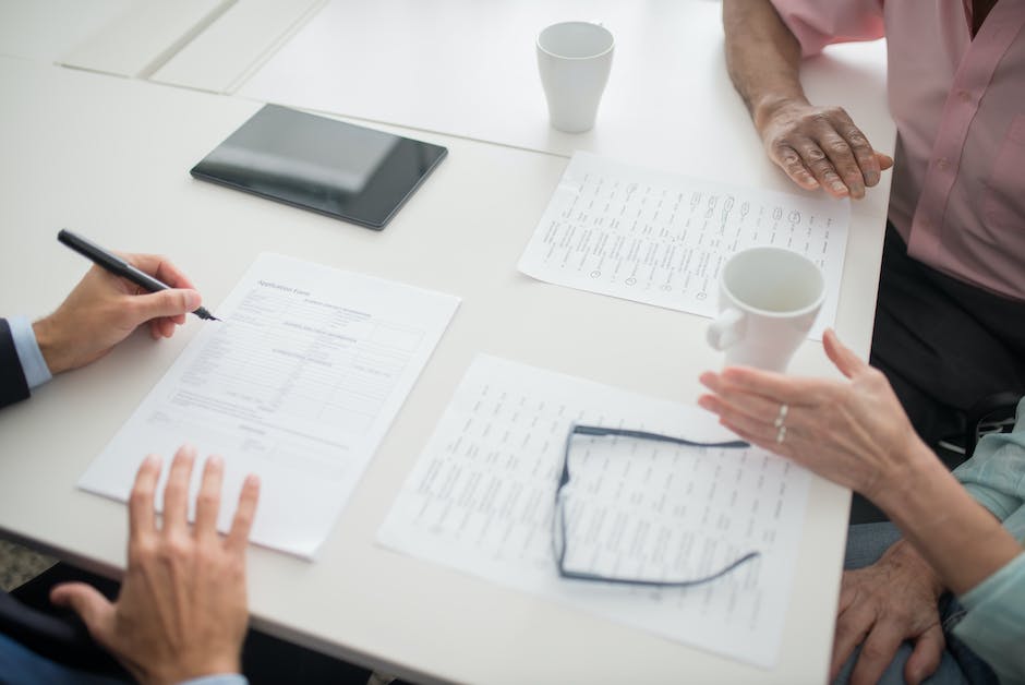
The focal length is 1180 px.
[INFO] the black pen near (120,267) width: 1.1 cm
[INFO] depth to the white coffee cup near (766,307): 79.2 cm
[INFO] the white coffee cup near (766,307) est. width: 8.1 cm
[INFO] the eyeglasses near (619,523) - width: 13.6 cm
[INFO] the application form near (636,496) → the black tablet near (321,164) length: 41.5 cm
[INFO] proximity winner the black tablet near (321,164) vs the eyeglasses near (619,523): The eyeglasses
